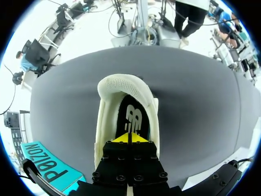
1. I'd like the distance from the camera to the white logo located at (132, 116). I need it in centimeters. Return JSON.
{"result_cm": 12.9}
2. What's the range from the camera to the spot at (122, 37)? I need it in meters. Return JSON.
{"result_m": 0.720}
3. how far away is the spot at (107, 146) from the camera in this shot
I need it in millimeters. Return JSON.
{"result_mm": 76}
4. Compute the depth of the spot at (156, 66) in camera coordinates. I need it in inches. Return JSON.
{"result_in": 7.2}
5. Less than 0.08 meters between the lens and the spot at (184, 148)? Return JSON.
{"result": false}
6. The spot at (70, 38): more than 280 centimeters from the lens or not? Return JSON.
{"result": false}
